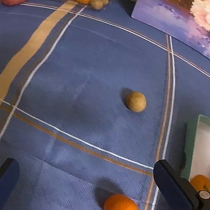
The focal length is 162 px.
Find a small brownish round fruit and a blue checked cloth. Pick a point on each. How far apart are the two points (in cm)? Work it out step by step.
Small brownish round fruit: pixel (135, 101), depth ≈ 19.2 cm
Blue checked cloth: pixel (40, 95), depth ≈ 19.6 cm
Gap in the image plane ≈ 11.8 cm
Depth gap = 19.6 − 19.2 = 0.4 cm
Distance = √(gap in the image plane² + depth gap²) = √(11.8² + 0.4²) = 11.8 cm
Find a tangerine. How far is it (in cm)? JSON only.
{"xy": [120, 209], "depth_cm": 13.0}
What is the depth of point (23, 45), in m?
0.225
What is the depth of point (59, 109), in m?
0.192
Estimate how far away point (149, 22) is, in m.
0.293
